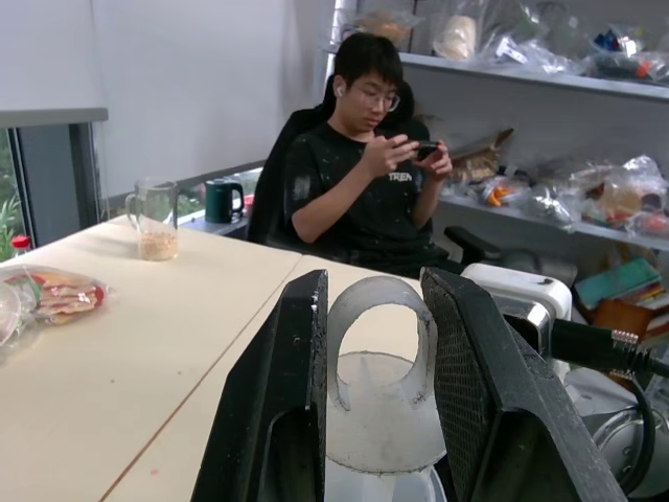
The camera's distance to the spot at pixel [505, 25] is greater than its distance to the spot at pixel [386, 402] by 48.5 inches.
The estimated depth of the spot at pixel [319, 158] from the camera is 40.9 inches.
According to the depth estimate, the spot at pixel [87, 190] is 36.6 inches from the camera.
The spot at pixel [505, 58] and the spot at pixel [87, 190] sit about 50.5 inches from each other.
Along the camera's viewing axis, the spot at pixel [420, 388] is 4.1 inches out.
